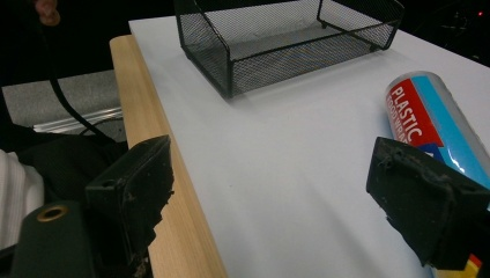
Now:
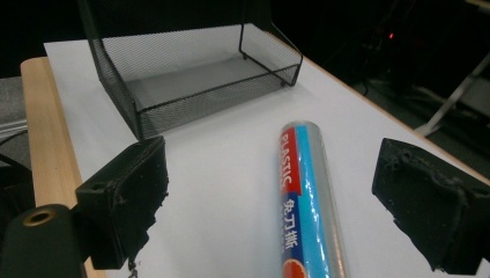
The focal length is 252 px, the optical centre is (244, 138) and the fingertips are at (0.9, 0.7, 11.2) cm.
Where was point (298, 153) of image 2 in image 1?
[424, 103]
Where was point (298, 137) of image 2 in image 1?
[419, 87]
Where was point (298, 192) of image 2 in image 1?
[438, 143]
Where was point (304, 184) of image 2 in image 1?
[443, 135]
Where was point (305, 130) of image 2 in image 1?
[427, 79]
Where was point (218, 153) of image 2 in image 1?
[312, 113]
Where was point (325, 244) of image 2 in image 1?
out of view
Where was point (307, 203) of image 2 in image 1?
[450, 156]
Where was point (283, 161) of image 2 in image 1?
[402, 115]
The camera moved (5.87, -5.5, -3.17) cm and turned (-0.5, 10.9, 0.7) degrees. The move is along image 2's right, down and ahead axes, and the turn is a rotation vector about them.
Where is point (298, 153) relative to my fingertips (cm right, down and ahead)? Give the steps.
Same point in image 1: (424, 103)
Lens distortion: small
Corrected for the turn = (424, 103) rotated by (0.5, -10.9, -0.7) degrees = (359, 103)
Shift in x = 359 - 298 = 61 px
Pixels from centre = 359 - 244 = 115 px
Depth = (focal length × move right - pixels from centre × move ahead) / shift = (252 × 5.87 - 115 × (-3.17)) / 61 = (1479.24 - (-364.55)) / 61 = 1843.79 / 61 = 30.2 cm
Right of the camera = (x - centre x) × depth / focal length = (298 - 244) × 30.2 / 252 = 6.5 cm
Down from the camera = (y - centre y) × depth / focal length = (153 - 138) × 30.2 / 252 = 1.8 cm
Offset = (right, down, depth) - fingertips = (6.5, 1.8, 30.2) - (0.9, 0.7, 11.2) = (5.6, 1.1, 19.0) cm
Between the fingers? no
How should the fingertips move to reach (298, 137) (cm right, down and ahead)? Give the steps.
Same point in image 1: (419, 87)
Lens distortion: small
Corrected for the turn = (419, 87) rotated by (0.5, -10.9, -0.7) degrees = (355, 88)
Shift in x = 355 - 298 = 57 px
Pixels from centre = 355 - 244 = 111 px
Depth = (focal length × move right - pixels from centre × move ahead) / shift = (252 × 5.87 - 111 × (-3.17)) / 57 = (1479.24 - (-351.87)) / 57 = 1831.11 / 57 = 32.1 cm
Right of the camera = (x - centre x) × depth / focal length = (298 - 244) × 32.1 / 252 = 6.9 cm
Down from the camera = (y - centre y) × depth / focal length = (137 - 138) × 32.1 / 252 = -0.1 cm
Offset = (right, down, depth) - fingertips = (6.9, -0.1, 32.1) - (0.9, 0.7, 11.2) = (6.0, -0.8, 20.9) cm
Between the fingers? no
